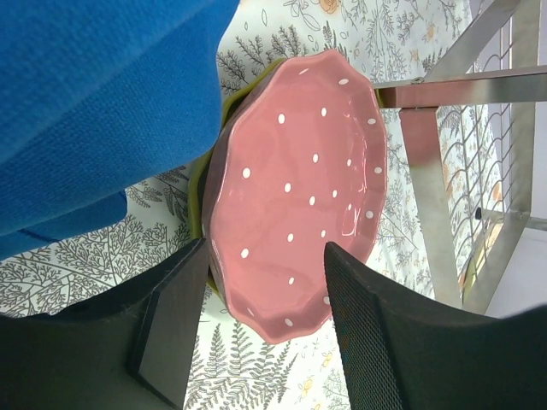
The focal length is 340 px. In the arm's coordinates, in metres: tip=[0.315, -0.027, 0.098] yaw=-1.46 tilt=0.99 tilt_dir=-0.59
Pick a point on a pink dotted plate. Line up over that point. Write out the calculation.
Pink dotted plate: at (297, 175)
Where the gripper would land: (197, 227)
Error right in the image ≈ 0.074 m
Error up in the image ≈ 0.026 m
Image right, in the arm's axes = (cos(yaw), sin(yaw)) = (cos(-1.46), sin(-1.46)) = (0.111, -0.994)
Image up, in the arm's axes = (-sin(yaw), cos(yaw)) = (0.994, 0.111)
Move = error right × image right + error up × image up = 0.074 × (0.111, -0.994) + 0.026 × (0.994, 0.111) = (0.034, -0.071) m
New position = tip + move = (0.315, -0.027) + (0.034, -0.071) = (0.349, -0.098) m
Distance to move = √(0.034² + (-0.071)²) = 0.079 m
Lined up to begin with (within 0.02 m)? 0.079 ≥ 0.02, so no
